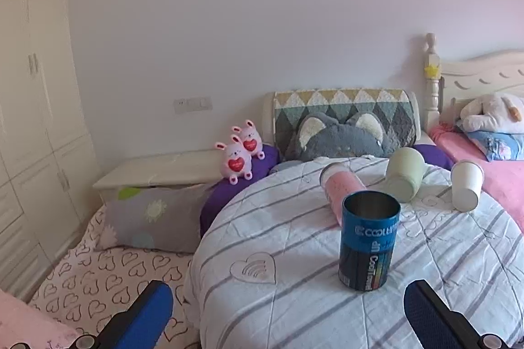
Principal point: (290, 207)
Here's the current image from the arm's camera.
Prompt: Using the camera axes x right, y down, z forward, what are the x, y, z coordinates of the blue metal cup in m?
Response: 0.080, 0.066, 0.305

